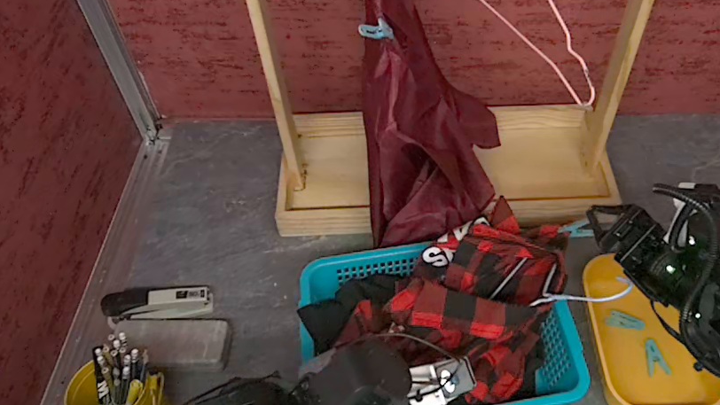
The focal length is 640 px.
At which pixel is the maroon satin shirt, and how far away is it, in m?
(425, 178), 0.957 m
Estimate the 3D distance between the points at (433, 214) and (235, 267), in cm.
33.8
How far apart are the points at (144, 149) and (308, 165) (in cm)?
35.6
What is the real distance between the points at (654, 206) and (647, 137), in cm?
16.4
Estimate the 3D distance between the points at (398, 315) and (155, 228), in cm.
53.1
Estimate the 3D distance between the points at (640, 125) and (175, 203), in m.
0.868
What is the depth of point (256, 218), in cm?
109.2
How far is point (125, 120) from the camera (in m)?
1.210
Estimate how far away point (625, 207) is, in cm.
76.0
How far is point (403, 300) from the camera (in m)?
0.783
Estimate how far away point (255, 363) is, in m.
0.944
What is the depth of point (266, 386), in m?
0.559
